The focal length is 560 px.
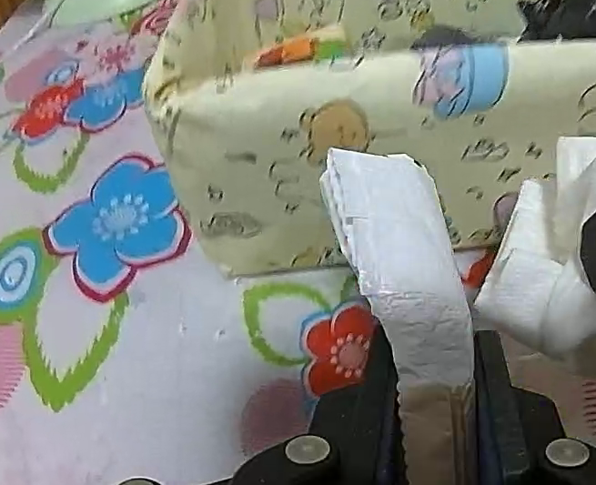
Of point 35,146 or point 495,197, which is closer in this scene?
point 495,197

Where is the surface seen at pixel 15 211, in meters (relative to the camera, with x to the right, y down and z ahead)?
(-0.169, -0.014, 0.300)

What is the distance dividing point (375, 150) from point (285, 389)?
9.4 centimetres

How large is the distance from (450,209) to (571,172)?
71 mm

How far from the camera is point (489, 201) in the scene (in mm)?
192

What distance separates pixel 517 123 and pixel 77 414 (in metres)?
0.201

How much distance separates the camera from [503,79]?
15.0 centimetres

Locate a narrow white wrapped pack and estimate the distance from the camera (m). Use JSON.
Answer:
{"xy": [400, 255], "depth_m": 0.111}

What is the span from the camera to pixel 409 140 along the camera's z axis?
0.166m

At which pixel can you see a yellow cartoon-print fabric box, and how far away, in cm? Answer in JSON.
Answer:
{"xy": [423, 127], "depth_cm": 16.2}

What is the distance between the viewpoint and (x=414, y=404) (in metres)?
0.094

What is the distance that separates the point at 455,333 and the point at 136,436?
14.8 centimetres

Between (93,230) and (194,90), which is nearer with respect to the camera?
(194,90)

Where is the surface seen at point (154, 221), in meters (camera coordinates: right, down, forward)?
(-0.072, -0.009, 0.273)

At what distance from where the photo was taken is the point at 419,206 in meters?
0.118

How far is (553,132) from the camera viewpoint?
0.544 feet

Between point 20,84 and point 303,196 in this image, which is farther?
point 20,84

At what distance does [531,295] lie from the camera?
0.118 metres

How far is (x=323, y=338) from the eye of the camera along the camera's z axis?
214 mm
